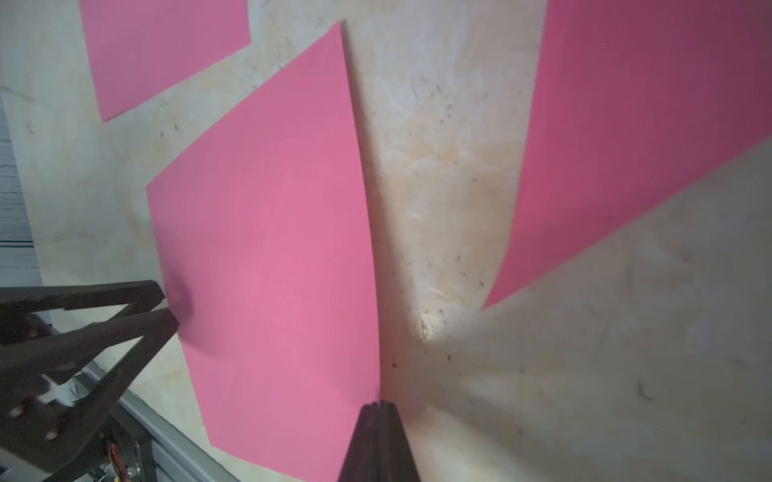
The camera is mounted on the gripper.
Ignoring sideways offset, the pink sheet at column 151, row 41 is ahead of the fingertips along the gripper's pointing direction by 5.1 inches.
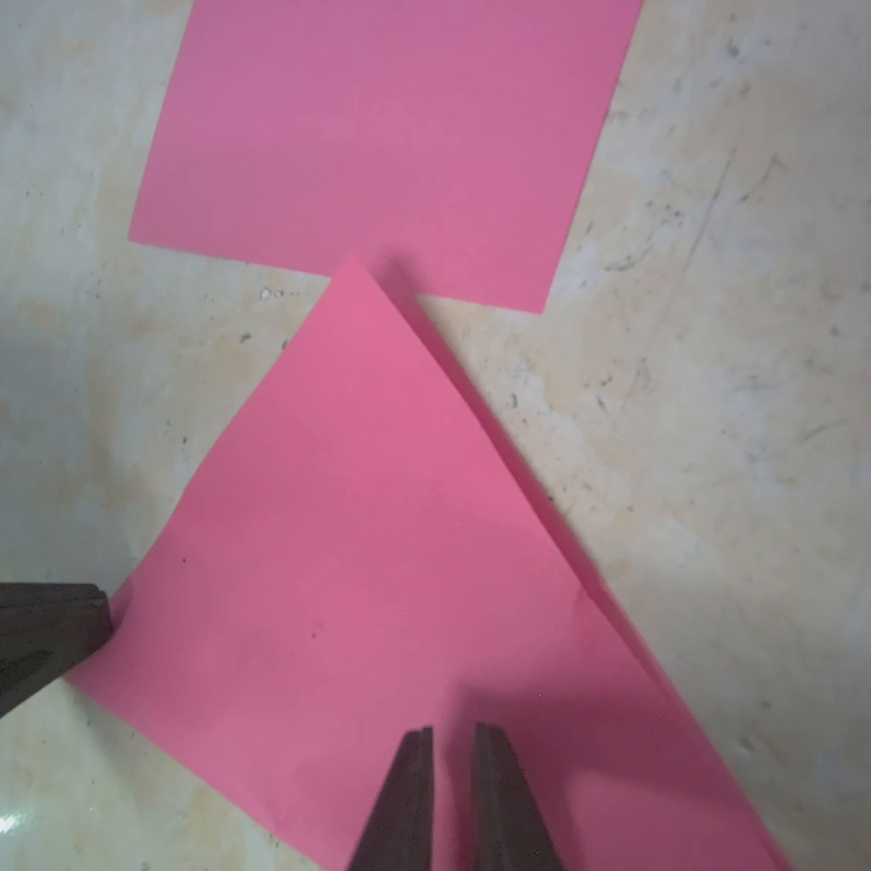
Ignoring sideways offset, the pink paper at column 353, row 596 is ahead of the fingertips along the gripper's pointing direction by 1.0 inches.
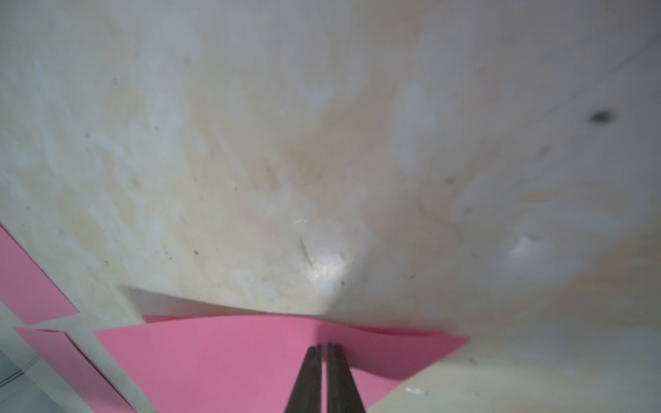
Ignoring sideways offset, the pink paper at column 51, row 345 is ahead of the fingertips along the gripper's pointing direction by 4.8 inches.
